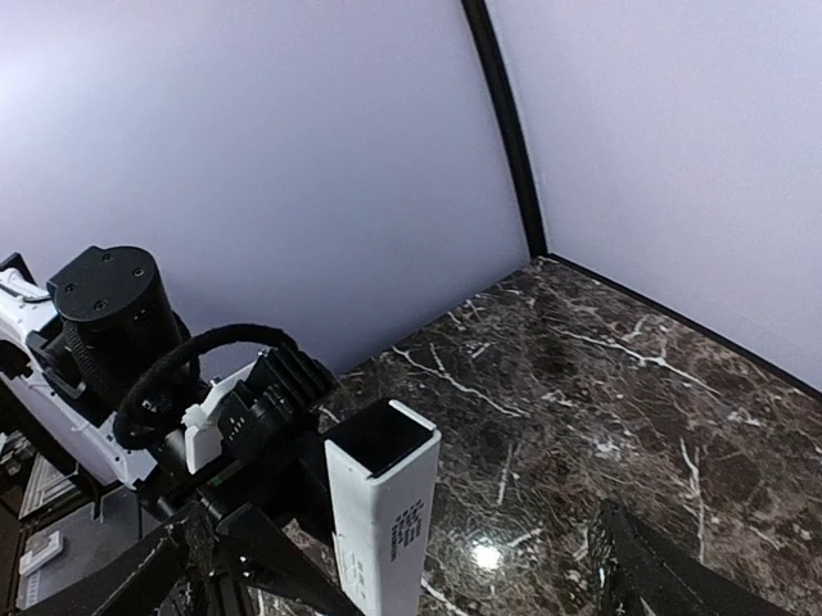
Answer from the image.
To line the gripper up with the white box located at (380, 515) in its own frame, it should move 1 centimeter to the left and 2 centimeters down.
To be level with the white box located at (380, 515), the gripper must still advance 2 centimeters.
